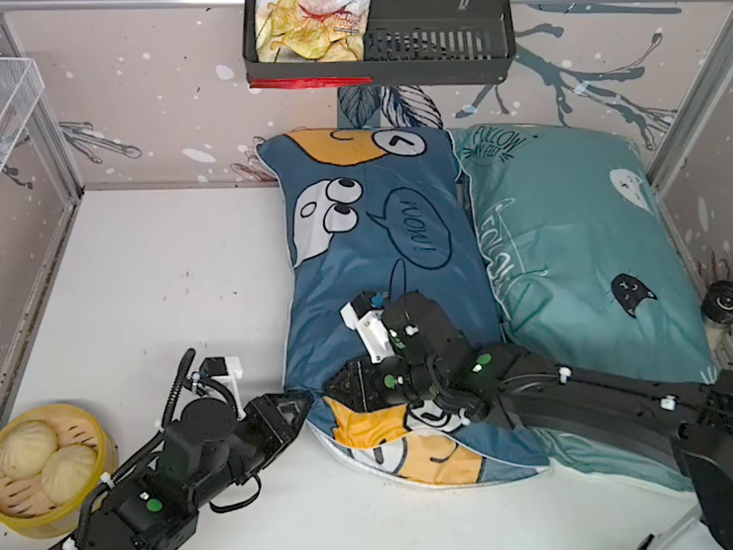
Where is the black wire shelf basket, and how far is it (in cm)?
(413, 40), 108.4 cm
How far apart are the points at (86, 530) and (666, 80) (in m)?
1.12
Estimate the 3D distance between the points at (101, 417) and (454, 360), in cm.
55.4
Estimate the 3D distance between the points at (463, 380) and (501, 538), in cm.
32.4
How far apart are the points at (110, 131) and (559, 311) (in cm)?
86.8
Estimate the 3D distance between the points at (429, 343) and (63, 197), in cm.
91.4
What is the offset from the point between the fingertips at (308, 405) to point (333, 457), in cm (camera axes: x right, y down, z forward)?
3.3, 7.7, 2.2
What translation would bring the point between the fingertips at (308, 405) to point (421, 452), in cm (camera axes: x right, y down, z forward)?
15.7, 8.0, 5.0
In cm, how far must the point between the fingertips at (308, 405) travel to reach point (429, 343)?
23.3
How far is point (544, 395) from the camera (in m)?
0.57
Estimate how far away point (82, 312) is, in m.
1.06
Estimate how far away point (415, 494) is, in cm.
85.1
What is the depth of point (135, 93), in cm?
111.0
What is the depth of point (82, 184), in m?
1.26
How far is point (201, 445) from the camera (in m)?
0.61
